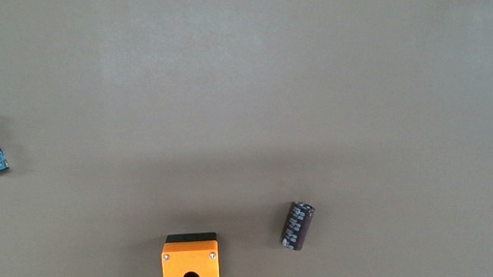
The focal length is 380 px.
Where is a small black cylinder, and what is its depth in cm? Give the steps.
Pixel: (297, 227)
Endpoints: (288, 248), (304, 203)
Size in pixels = sqrt((304 - 288)**2 + (248 - 203)**2) = 48 px
Physical size ~ 6.7 cm
Depth = focal length * physical size / size in pixels = 380 * 6.7 / 48 = 53.0 cm
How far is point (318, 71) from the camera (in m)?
0.49
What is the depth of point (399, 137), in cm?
51.4
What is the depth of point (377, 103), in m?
0.50
